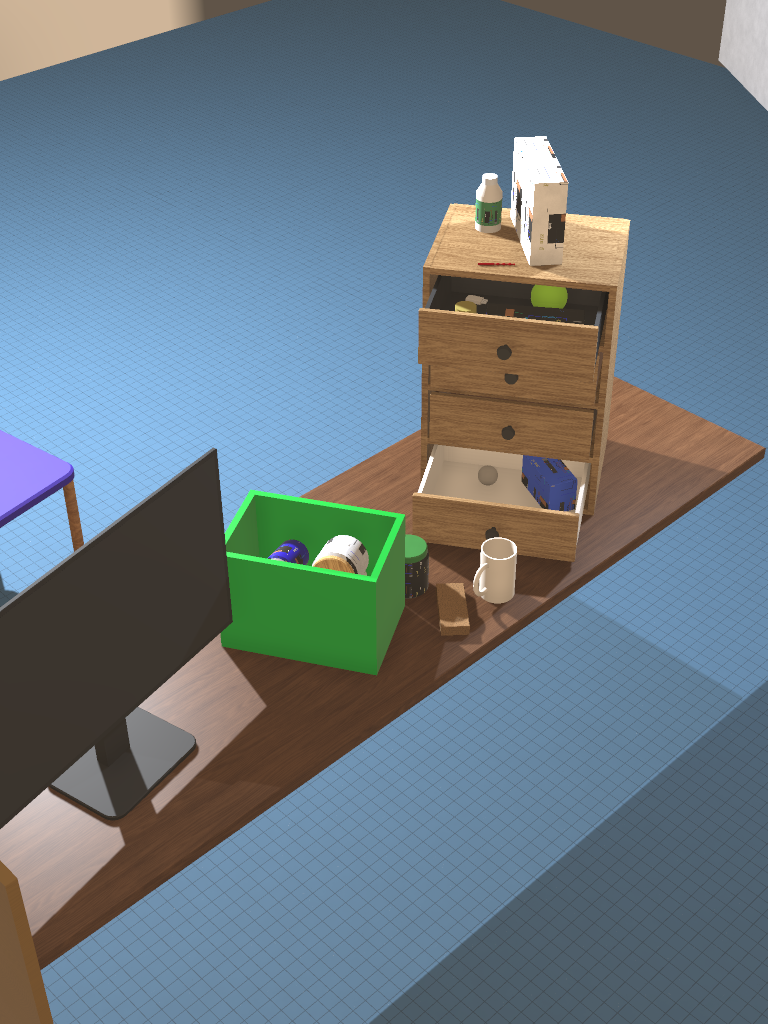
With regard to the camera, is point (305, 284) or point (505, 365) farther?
point (305, 284)

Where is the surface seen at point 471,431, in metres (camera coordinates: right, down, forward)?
(0.178, -0.163, 2.908)

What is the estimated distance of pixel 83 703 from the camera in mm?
2273

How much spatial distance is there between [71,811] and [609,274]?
53.92 inches

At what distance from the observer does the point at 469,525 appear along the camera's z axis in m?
2.837

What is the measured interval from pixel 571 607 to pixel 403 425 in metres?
0.959

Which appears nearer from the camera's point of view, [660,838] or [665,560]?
[660,838]

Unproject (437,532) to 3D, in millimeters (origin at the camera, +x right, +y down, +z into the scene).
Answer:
(107, 41, 2865)

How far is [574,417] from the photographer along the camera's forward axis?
283.4cm

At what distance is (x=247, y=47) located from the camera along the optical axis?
23.402 feet

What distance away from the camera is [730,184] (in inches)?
228.75

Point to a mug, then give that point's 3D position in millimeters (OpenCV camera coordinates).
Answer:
[496,571], at (213, 113, 2711)

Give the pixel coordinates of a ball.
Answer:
(487,475)

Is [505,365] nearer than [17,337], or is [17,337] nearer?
[505,365]

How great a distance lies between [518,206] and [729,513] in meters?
1.563

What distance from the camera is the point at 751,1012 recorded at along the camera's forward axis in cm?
277.7

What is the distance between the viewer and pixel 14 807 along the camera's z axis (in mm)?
2211

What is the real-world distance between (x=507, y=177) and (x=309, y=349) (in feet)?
5.129

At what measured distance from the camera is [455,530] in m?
2.852
